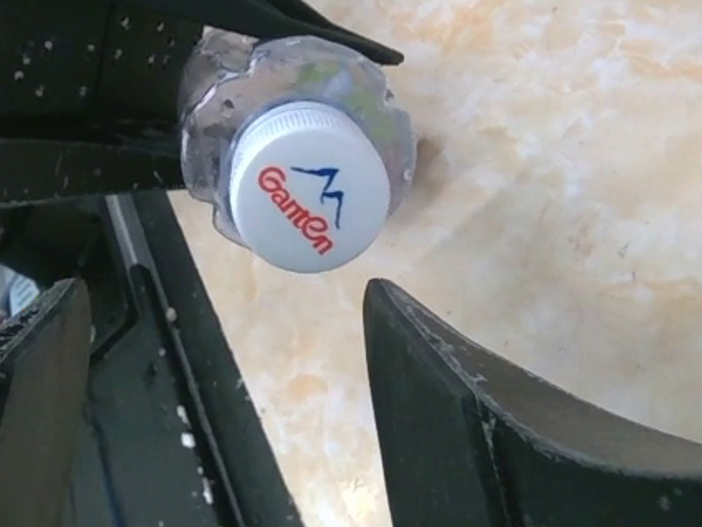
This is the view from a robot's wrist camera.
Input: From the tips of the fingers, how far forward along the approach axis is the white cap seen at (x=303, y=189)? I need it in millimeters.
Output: In the pointing direction, the distance still to close between the jaws and the white cap seen at (x=303, y=189) is 9 mm.
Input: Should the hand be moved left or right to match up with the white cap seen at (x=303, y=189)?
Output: Relative to the end effector, the white cap seen at (x=303, y=189) falls on the right.
